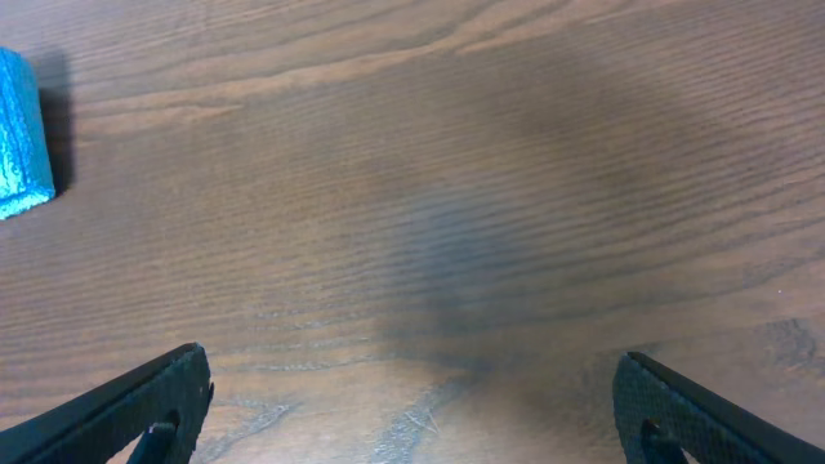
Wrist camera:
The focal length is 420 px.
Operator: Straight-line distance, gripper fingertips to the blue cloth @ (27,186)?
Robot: Approximately 28 centimeters
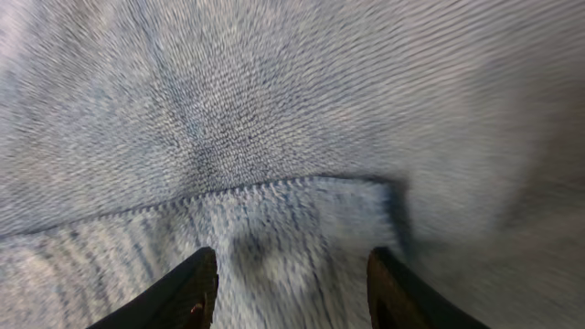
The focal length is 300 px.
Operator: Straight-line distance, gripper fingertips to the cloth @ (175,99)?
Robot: Approximately 7 centimeters
